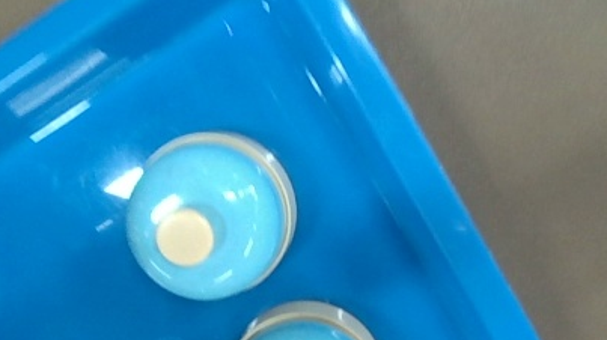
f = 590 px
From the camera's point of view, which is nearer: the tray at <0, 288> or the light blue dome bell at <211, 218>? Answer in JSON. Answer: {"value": "light blue dome bell"}
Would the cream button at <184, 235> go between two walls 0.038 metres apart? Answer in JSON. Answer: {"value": true}
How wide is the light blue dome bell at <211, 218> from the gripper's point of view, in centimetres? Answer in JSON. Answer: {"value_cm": 6.2}
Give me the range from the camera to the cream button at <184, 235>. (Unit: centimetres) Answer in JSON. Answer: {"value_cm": 20.1}
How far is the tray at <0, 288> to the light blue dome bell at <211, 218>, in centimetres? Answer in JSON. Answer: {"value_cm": 11.8}
